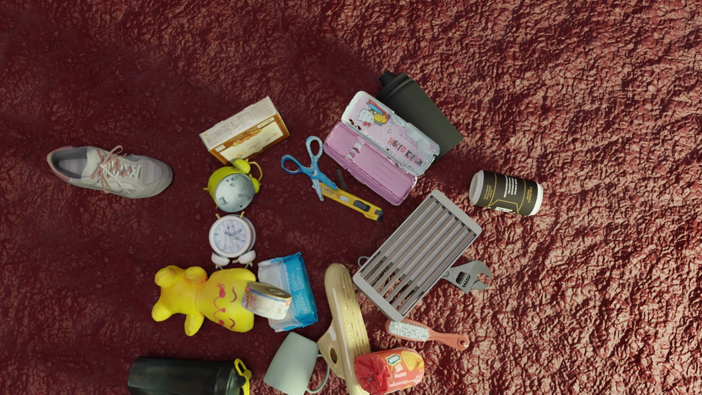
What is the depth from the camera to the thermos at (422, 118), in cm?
100.8
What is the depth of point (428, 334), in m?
0.983
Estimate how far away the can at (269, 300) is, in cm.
91.3
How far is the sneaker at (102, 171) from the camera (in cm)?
98.8
